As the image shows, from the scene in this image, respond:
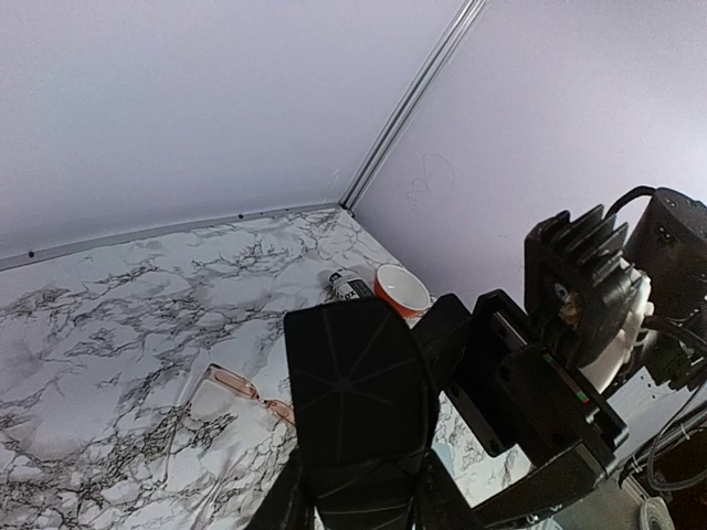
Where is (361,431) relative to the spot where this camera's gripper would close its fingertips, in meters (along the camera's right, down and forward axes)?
(-0.001, -0.019, -0.017)

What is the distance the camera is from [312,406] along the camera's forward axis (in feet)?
0.270

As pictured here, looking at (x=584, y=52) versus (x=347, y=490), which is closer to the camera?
(x=347, y=490)

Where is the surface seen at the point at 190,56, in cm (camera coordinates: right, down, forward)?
(-22.8, -28.9, 40.8)

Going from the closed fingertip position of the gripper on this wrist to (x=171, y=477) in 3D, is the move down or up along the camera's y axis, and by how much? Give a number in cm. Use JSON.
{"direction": "down", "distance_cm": 15.7}

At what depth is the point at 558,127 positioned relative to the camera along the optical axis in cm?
67.0

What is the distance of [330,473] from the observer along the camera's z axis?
72 millimetres

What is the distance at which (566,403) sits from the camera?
13.2cm

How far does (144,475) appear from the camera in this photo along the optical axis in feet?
0.969

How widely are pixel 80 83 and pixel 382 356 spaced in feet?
1.557

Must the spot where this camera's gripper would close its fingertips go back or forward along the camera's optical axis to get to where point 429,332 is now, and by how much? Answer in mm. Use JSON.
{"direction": "forward", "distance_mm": 77}

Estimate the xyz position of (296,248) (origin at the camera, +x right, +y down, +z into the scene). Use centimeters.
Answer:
(-12.3, -4.5, 71.1)

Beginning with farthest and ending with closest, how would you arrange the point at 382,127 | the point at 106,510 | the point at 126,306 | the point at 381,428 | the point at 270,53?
the point at 382,127
the point at 270,53
the point at 126,306
the point at 106,510
the point at 381,428

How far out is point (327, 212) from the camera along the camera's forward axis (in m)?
0.885

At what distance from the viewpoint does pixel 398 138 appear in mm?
890

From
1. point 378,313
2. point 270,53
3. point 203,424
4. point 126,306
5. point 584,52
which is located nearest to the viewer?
point 378,313

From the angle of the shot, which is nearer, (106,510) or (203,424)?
(106,510)

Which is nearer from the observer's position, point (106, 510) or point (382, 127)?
point (106, 510)

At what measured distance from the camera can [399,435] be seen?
2.94 inches

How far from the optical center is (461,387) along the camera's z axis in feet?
0.634

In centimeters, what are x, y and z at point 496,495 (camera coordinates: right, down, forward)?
(5.1, 8.4, 11.7)

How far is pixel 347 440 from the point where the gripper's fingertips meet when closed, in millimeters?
25

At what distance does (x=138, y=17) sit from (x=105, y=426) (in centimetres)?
46.2

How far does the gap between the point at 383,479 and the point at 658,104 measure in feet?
2.749

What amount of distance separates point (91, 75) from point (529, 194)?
80.5 cm
